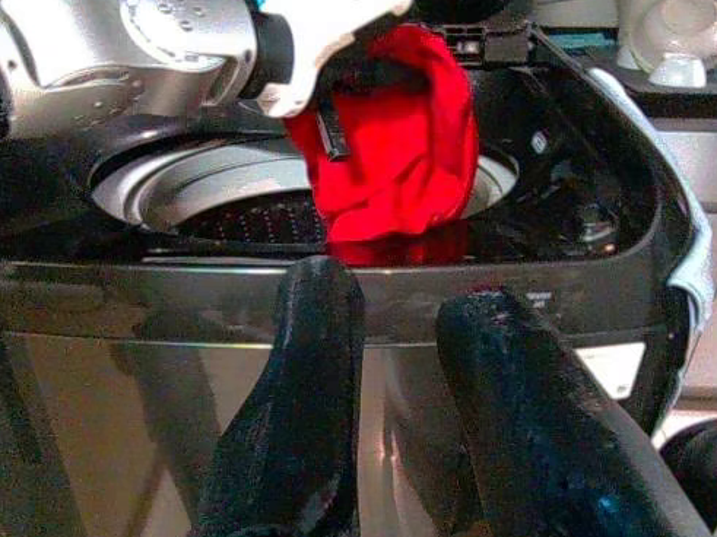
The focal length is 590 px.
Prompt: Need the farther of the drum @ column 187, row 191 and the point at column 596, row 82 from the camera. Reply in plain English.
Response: That would be the drum @ column 187, row 191.

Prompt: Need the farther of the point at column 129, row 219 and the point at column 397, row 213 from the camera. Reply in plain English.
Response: That would be the point at column 129, row 219.

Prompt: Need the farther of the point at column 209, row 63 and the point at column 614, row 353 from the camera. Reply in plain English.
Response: That would be the point at column 614, row 353.

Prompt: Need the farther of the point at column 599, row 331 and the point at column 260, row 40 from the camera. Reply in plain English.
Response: That would be the point at column 599, row 331.

